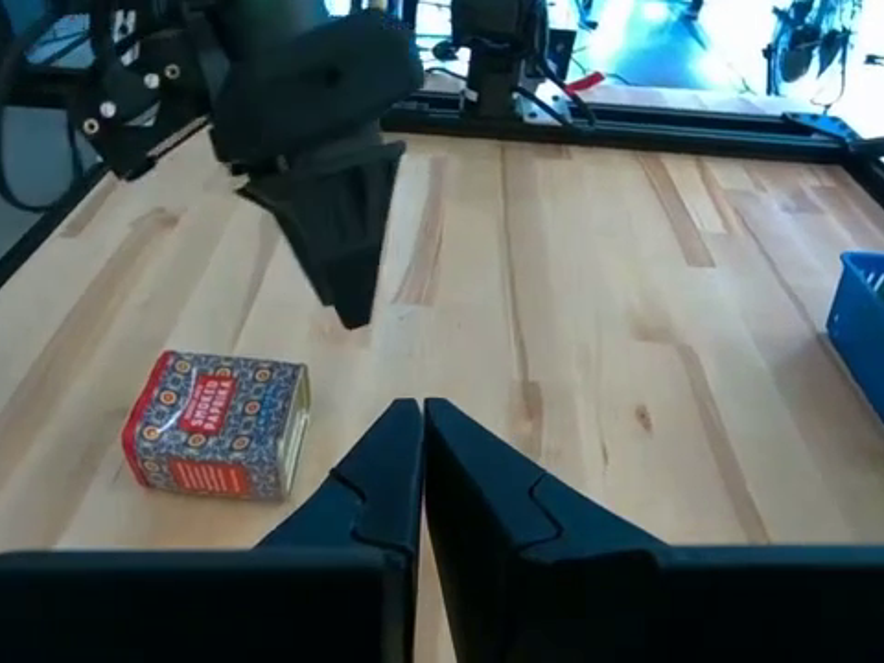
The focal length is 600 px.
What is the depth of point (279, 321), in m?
0.417
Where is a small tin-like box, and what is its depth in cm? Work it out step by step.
Location: (214, 431)
Opposite edges: (209, 495), (221, 355)
Size in pixels = sqrt((221 - 209)^2 + (495 - 355)^2) = 141 px
Real size: about 7.4 cm
Depth = focal length * real size / size in pixels = 600 * 7.4 / 141 = 31.5 cm
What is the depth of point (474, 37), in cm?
57.1
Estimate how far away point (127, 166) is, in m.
0.228
